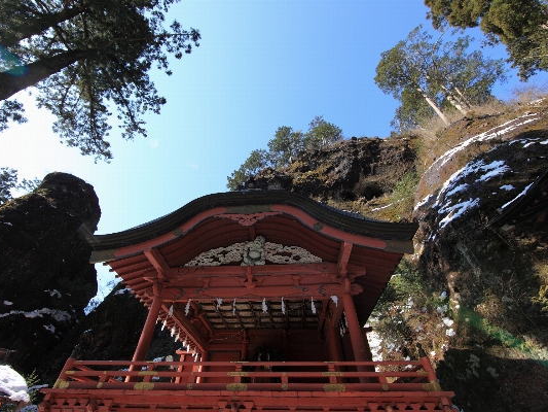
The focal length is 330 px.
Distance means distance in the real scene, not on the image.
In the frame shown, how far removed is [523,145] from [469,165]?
79.5 inches

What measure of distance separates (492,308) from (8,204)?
31.8 meters

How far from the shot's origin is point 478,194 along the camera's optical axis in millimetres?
12801

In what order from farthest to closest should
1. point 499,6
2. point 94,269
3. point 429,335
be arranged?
1. point 94,269
2. point 499,6
3. point 429,335

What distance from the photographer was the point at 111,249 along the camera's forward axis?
7.65 m

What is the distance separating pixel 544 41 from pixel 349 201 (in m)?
15.5

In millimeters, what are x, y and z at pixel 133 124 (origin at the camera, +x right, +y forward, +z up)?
(-7544, 17547, 4371)

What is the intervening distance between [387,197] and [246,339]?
18801 mm

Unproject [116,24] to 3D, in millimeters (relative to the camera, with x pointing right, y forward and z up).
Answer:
(-6801, 14146, 7837)

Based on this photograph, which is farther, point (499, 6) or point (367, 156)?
point (367, 156)

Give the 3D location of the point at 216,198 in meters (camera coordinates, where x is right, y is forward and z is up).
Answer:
(-1.40, 7.99, 0.19)

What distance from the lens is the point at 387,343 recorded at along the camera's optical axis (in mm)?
13786

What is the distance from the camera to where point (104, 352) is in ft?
63.8

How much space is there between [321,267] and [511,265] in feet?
21.4

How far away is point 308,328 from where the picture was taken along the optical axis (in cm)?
1090

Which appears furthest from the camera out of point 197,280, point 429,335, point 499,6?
point 499,6

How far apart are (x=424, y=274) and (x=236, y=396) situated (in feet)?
37.1

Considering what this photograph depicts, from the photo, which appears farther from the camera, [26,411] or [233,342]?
[26,411]

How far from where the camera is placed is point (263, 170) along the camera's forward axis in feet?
108

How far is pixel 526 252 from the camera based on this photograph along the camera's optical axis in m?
10.4

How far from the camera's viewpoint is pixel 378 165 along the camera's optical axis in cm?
2926

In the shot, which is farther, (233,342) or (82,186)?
(82,186)

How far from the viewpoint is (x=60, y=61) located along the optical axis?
13.8 meters
